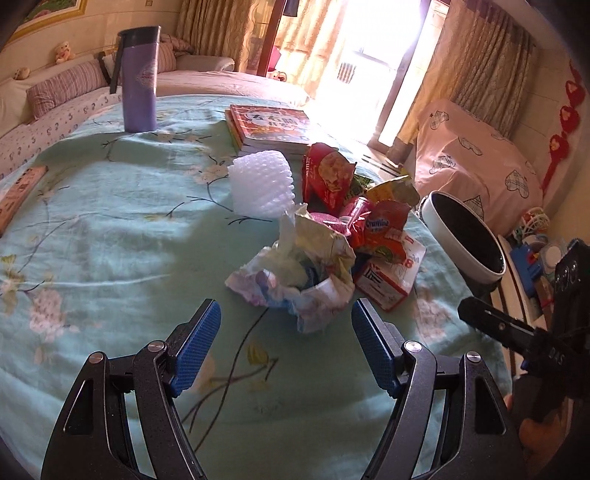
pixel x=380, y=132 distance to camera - 6 ft
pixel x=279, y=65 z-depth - 9 ft
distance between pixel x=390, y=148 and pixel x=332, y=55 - 7 ft
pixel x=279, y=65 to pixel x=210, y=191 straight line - 12 ft
